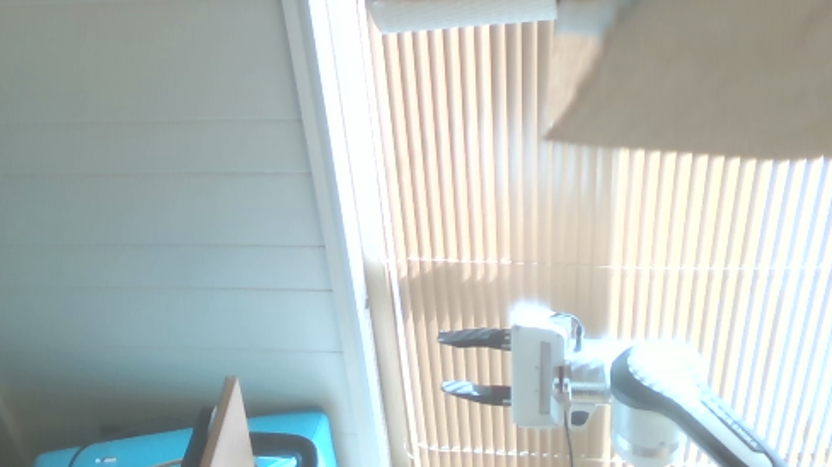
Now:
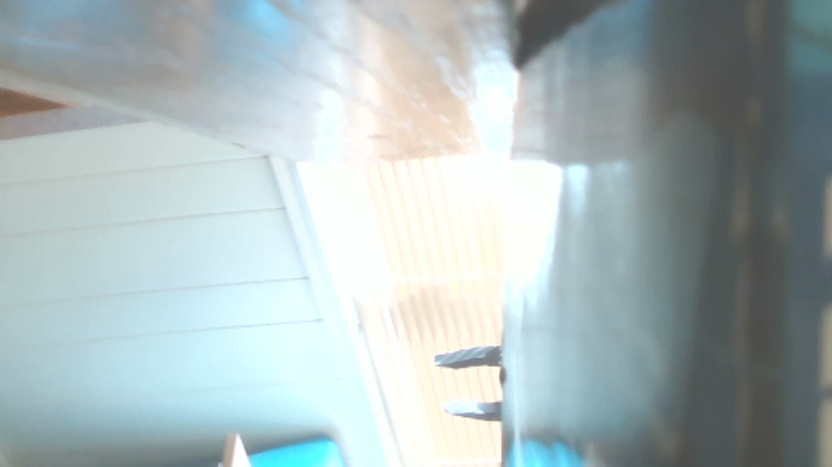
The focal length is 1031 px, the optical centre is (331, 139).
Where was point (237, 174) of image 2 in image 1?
[262, 135]
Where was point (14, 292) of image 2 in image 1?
[30, 231]
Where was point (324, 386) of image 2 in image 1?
[324, 357]
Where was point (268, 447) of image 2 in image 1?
[260, 412]
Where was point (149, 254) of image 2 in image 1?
[166, 207]
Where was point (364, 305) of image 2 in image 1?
[372, 281]
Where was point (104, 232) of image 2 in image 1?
[125, 180]
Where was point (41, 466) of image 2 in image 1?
[37, 409]
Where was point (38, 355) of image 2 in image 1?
[46, 297]
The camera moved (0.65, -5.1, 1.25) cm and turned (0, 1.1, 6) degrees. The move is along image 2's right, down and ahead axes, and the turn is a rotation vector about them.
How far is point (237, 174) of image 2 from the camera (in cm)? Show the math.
In image 1: (262, 135)
Lens distortion: small
With the camera's turn undone = (262, 135) rotated by (0, -1.1, -6) degrees = (242, 143)
Disparity in y = 143 - 174 = -31 px
Pixels from centre = 143 - 139 = 4 px
Depth = (focal length × move down - pixels from centre × move ahead) / disparity = (1031 × (-5.1) - 4 × 1.25) / (-31) = (-5258.1 - 5) / (-31) = -5263.1 / (-31) = 169.8 cm
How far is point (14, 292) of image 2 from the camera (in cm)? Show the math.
In image 1: (30, 231)
Lens distortion: small
With the camera's turn undone = (30, 231) rotated by (0, -1.1, -6) degrees = (20, 264)
Disparity in y = 264 - 292 = -28 px
Pixels from centre = 264 - 139 = 125 px
Depth = (focal length × move down - pixels from centre × move ahead) / disparity = (1031 × (-5.1) - 125 × 1.25) / (-28) = (-5258.1 - 156.25) / (-28) = -5414.35 / (-28) = 193.4 cm
